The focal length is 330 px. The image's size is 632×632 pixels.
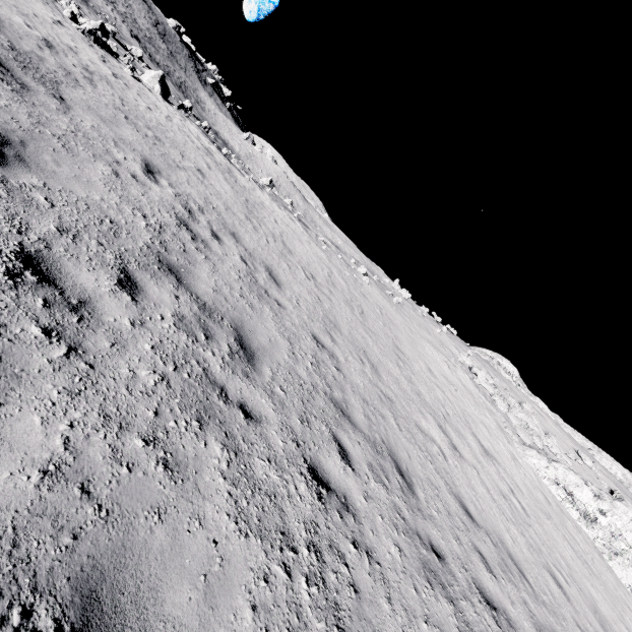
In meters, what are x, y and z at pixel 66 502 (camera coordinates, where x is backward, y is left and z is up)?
(-2.16, 1.65, -1.24)

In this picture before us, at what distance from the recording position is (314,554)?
3.48 metres

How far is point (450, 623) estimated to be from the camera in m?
4.40

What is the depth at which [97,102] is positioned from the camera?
8.77 metres

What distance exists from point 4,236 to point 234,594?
3.97m

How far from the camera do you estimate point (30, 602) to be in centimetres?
174

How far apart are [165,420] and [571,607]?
37.4 ft

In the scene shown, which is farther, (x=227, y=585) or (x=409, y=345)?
(x=409, y=345)

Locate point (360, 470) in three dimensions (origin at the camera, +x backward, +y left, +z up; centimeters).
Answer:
(-542, -74, -259)

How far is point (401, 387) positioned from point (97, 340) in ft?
30.7

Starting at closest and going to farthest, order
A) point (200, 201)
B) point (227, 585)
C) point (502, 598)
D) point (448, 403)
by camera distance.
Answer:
point (227, 585) < point (502, 598) < point (200, 201) < point (448, 403)

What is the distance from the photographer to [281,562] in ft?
10.2

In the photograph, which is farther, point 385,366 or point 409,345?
point 409,345

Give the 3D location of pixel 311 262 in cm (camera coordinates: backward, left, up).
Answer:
(-1420, 19, 232)

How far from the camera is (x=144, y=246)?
527 centimetres

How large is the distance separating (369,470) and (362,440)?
692mm

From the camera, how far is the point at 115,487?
2449mm

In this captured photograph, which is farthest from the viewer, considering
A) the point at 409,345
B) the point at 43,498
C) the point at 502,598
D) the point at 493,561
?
the point at 409,345

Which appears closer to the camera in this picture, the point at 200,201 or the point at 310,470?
the point at 310,470

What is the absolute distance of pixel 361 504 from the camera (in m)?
4.77

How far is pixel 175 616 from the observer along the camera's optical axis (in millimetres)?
2174

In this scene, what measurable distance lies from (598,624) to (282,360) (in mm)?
11479

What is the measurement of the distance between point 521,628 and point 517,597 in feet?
2.65
